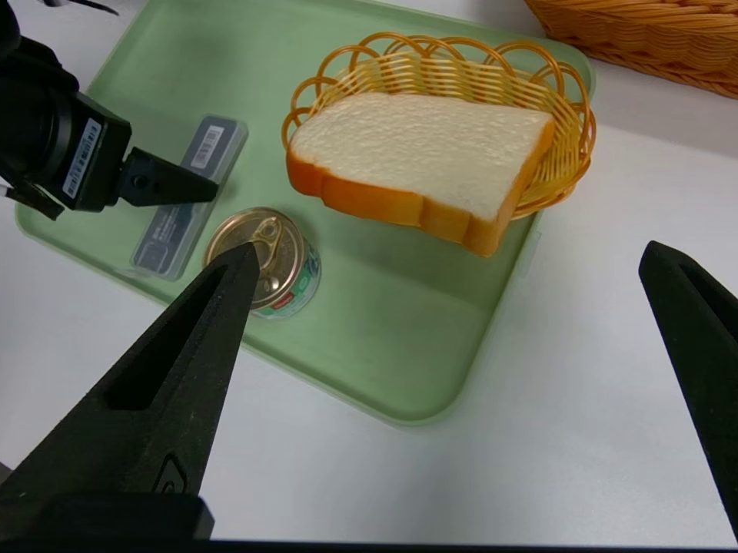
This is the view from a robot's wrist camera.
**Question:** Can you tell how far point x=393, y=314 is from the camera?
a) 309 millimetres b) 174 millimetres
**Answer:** a

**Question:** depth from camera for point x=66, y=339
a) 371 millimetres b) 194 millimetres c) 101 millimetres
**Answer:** a

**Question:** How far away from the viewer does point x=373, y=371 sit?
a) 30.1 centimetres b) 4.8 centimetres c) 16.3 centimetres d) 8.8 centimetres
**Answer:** a

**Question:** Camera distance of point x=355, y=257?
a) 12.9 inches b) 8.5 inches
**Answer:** a

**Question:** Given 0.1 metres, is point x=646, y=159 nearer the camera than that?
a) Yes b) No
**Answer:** b

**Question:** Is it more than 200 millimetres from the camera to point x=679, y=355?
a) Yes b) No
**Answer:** b

